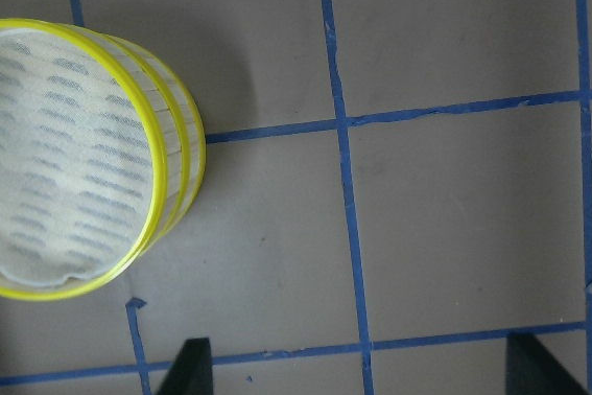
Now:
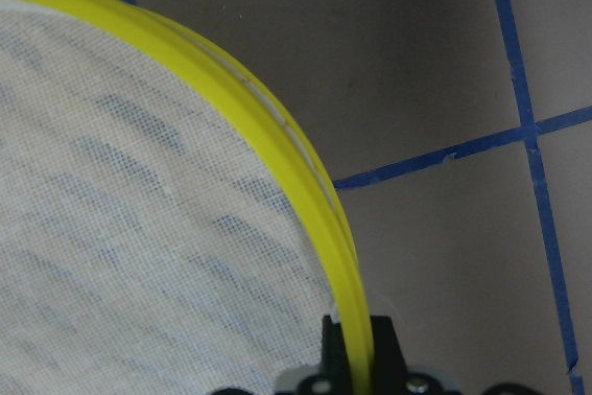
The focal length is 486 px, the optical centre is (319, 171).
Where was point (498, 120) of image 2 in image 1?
[563, 83]
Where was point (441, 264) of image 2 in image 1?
[502, 184]
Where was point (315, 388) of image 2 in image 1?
on the gripper
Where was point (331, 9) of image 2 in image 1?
out of view
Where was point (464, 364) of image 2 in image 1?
[506, 265]
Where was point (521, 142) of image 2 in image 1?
[577, 102]
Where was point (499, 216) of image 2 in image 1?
[552, 155]
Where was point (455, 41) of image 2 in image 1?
[542, 20]
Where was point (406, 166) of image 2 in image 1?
[491, 105]
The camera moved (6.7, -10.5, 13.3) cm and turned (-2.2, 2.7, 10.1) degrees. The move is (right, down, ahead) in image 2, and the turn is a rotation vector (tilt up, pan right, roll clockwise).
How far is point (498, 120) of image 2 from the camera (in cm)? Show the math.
Same point in image 1: (563, 83)
Lens distortion: small
With the camera's turn undone = (563, 83) rotated by (2.2, -2.7, -10.1) degrees = (517, 27)
Disparity in y = 27 − 120 = -93 px
Pixels from centre = 27 − 171 = -144 px
Depth = (focal length × move down − pixels from centre × move ahead) / disparity = (486 × (-10.5) − (-144) × 13.3) / (-93) = (-5103 − (-1915.2)) / (-93) = -3187.8 / (-93) = 34.3 cm
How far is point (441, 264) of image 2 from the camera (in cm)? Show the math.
Same point in image 1: (502, 184)
Lens distortion: small
With the camera's turn undone = (502, 184) rotated by (2.2, -2.7, -10.1) degrees = (474, 136)
Disparity in y = 136 − 264 = -128 px
Pixels from centre = 136 − 171 = -35 px
Depth = (focal length × move down − pixels from centre × move ahead) / disparity = (486 × (-10.5) − (-35) × 13.3) / (-128) = (-5103 − (-465.5)) / (-128) = -4637.5 / (-128) = 36.2 cm
